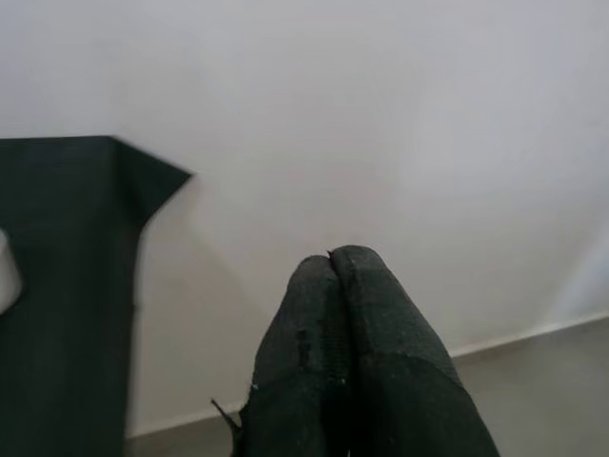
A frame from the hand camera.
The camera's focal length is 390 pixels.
**Question:** how about the surface at (299, 33), is it farther than 100 centimetres from the camera
**Answer:** No.

**Question:** How far back from the lens is the surface at (169, 162)? Write numbers in words.
**Answer:** Forty-four centimetres.

**Question:** Give me the depth of the surface at (96, 70). Write numbers in words.
**Answer:** Thirty-seven centimetres.

**Question:** Which sits in front relative to the camera, the surface at (240, 105) or the surface at (225, 204)?
**Answer:** The surface at (240, 105).

**Question:** In the actual world, the surface at (225, 204) is how far from the surface at (251, 46)? Write numbers in words.
**Answer:** Nineteen centimetres.

**Question:** What distance separates the surface at (16, 87) from the camera? Write numbers in words.
**Answer:** Thirty-six centimetres.

